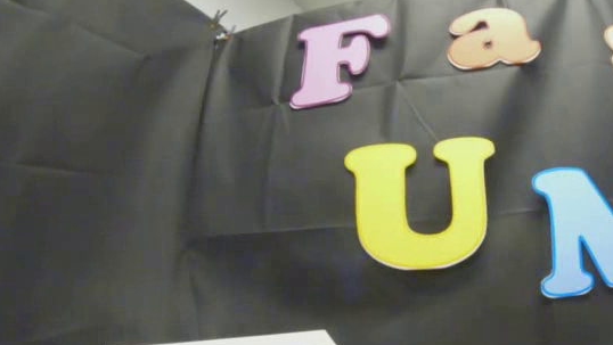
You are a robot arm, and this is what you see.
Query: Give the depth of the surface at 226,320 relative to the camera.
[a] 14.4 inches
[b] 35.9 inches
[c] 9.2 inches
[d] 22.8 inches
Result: [b] 35.9 inches
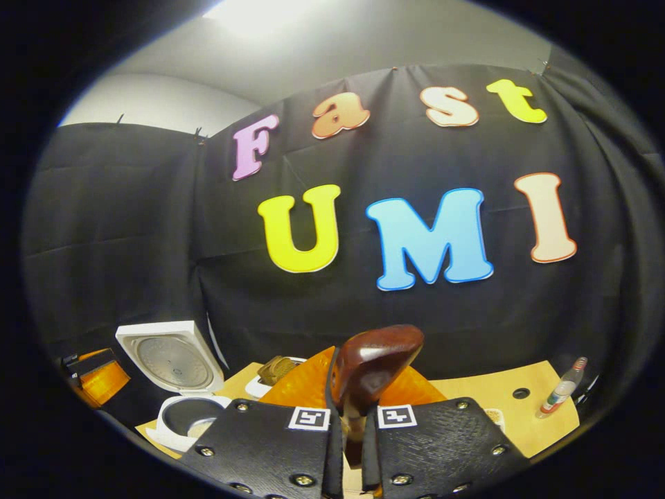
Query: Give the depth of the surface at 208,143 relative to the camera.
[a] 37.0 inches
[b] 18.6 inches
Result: [a] 37.0 inches
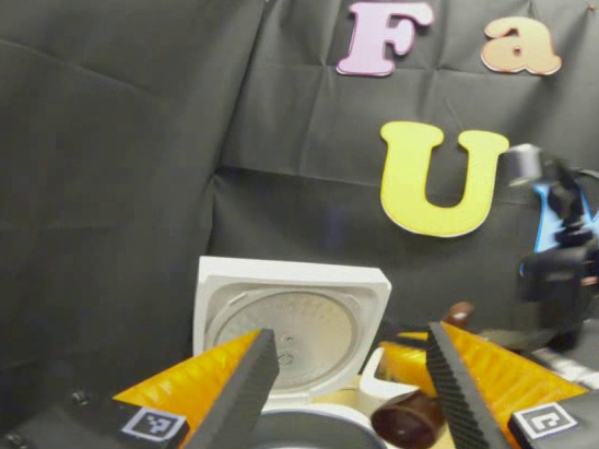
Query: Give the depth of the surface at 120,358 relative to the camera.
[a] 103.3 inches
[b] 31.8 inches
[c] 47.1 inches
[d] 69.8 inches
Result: [b] 31.8 inches
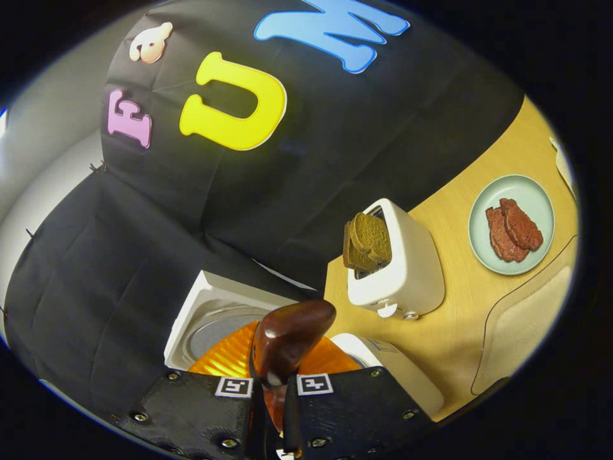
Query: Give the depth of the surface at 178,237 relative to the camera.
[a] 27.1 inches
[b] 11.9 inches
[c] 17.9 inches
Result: [a] 27.1 inches
